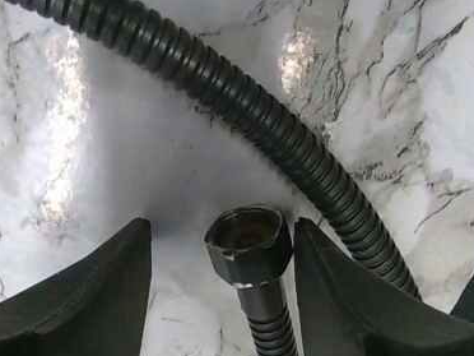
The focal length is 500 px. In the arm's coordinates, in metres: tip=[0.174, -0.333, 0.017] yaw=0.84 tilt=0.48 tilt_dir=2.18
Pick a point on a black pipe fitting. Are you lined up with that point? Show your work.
Black pipe fitting: pixel (247, 241)
Where the gripper would land: (222, 228)
Gap right in the image ~ 0.006 m
Gap up in the image ~ -0.002 m
Image right, in the arm's axes = (cos(yaw), sin(yaw)) = (cos(0.84), sin(0.84)) = (0.667, 0.745)
Image up, in the arm's axes = (-sin(yaw), cos(yaw)) = (-0.745, 0.667)
Move = gap right * image right + gap up * image up = 0.006 * (0.667, 0.745) + (-0.002) * (-0.745, 0.667) = (0.005, 0.003) m
Target = tip + move = (0.174, -0.333) + (0.005, 0.003) = (0.179, -0.330) m
Distance to move = sqrt(0.005**2 + 0.003**2) = 0.006 m
Lined up (within 0.02 m)? 0.006 < 0.02, so yes
